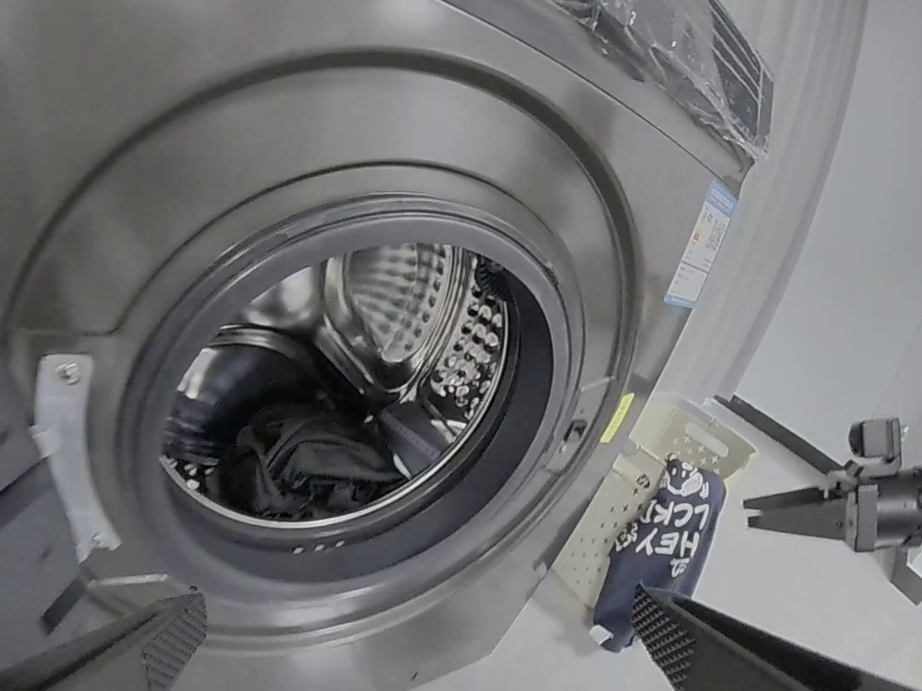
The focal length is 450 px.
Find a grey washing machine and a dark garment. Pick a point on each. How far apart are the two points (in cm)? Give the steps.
Grey washing machine: pixel (297, 103), depth: about 17.1 cm
Dark garment: pixel (302, 462), depth: about 45.0 cm
Difference across the image: about 21.6 cm
Depth difference = 45.0 - 17.1 = 27.9 cm
Straight-line distance = sqrt(difference across the image^2 + depth difference^2) = sqrt(21.6^2 + 27.9^2) = 35.3 cm
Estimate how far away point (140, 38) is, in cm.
12.6
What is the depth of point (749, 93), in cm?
27.5
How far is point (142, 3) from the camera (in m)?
0.119
